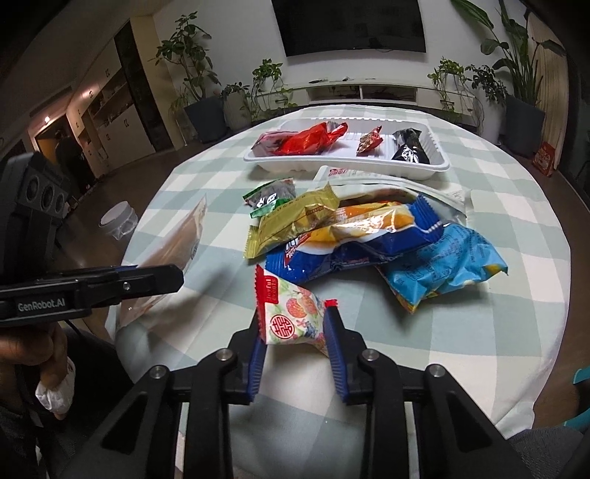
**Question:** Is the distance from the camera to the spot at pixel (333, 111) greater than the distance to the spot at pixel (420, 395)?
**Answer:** Yep.

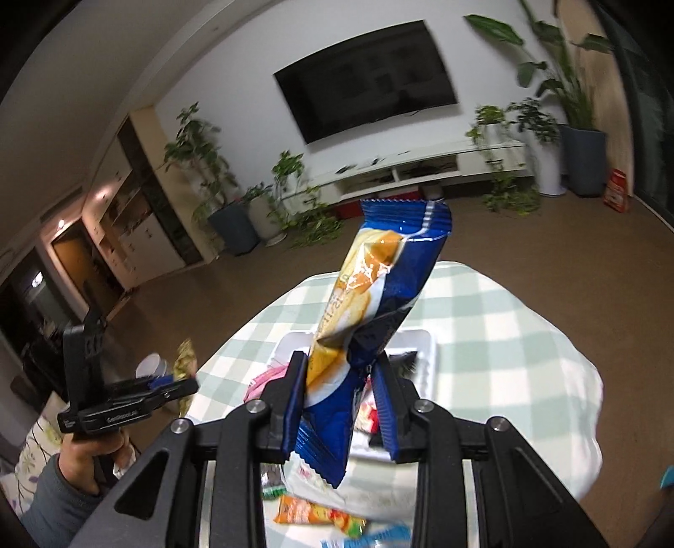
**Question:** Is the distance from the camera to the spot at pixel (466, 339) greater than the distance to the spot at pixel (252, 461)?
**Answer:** Yep.

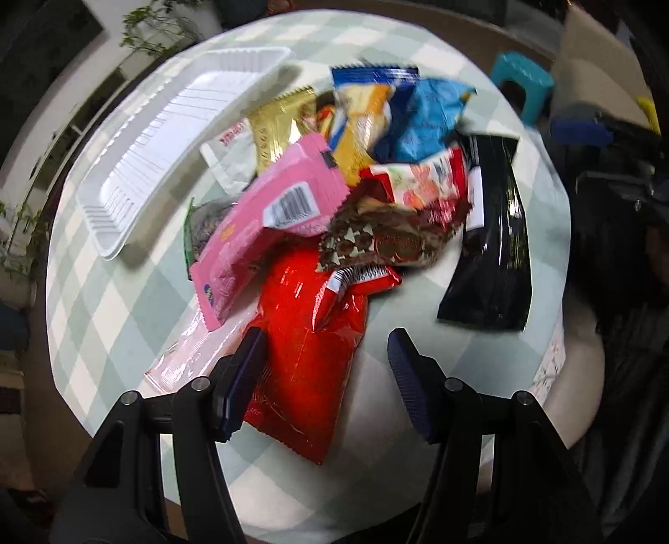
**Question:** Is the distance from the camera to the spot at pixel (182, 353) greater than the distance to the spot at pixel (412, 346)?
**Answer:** Yep.

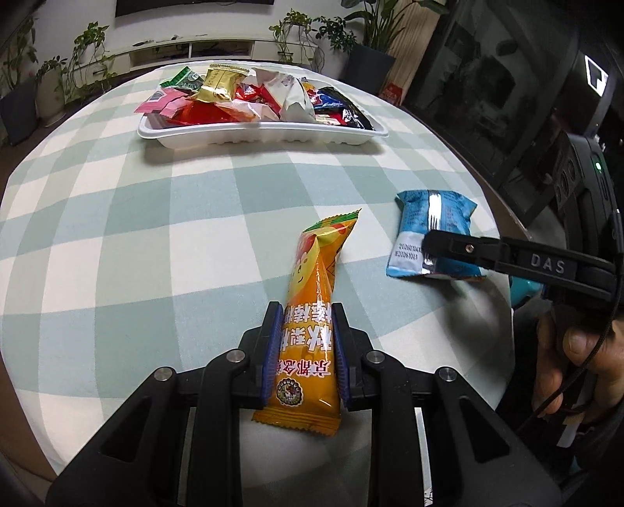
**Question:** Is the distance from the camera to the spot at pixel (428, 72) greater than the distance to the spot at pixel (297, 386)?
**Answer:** Yep.

